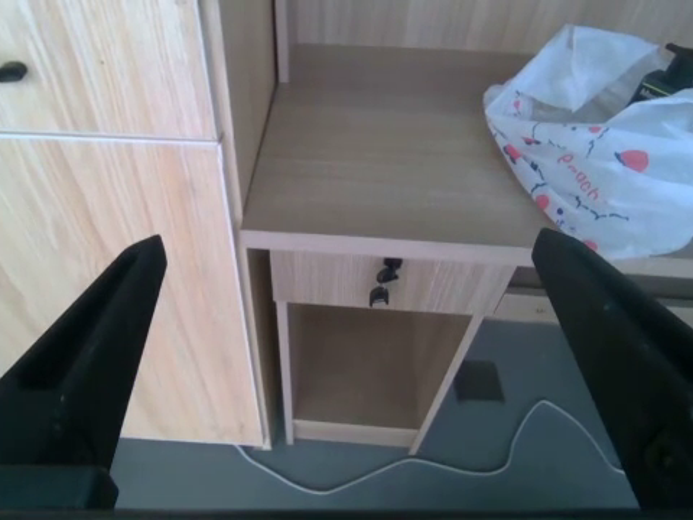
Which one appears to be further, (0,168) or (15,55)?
(0,168)

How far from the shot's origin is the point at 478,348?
4.005ft

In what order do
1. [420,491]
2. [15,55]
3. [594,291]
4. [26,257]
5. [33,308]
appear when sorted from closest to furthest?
[594,291] < [15,55] < [26,257] < [33,308] < [420,491]

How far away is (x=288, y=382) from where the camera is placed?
0.814 meters

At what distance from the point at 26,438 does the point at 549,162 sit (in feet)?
1.836

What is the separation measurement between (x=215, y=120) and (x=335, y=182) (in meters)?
0.192

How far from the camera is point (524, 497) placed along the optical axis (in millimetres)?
1021

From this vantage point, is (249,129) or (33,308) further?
(33,308)

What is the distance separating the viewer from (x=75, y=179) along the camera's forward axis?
0.457 metres

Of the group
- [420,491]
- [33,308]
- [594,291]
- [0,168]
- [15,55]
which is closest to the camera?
[594,291]

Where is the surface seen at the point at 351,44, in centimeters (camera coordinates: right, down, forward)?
(0.7, -35.7, 80.2)

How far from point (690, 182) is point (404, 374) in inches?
26.57

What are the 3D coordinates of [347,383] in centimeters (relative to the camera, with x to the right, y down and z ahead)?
(0.0, 26.6, 101.9)

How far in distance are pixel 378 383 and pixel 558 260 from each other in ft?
3.083

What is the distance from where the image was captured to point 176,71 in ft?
1.247

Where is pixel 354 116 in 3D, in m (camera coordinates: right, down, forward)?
(0.010, -0.198, 0.670)

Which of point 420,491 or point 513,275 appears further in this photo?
point 420,491

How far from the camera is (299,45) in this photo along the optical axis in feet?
2.596

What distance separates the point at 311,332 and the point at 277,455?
0.275 meters

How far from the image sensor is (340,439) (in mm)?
1032

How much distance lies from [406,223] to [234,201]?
190 mm

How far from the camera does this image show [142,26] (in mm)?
354

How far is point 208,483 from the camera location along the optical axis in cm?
96.8
